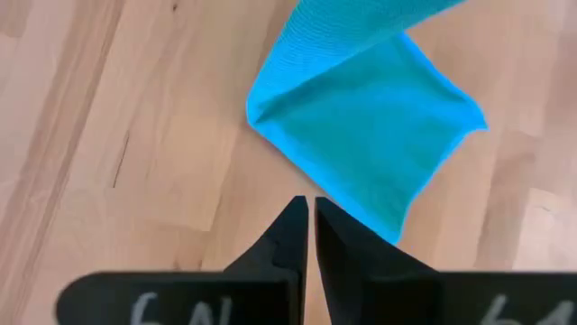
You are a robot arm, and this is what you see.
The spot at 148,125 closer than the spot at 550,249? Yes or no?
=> yes
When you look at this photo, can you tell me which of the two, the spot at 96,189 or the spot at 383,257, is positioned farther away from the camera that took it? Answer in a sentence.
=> The spot at 96,189 is more distant.
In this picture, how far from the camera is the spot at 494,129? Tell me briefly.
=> Estimated at 268 millimeters.
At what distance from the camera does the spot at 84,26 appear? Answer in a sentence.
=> It's about 184 millimeters away.
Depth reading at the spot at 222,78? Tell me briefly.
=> Estimated at 206 millimeters.
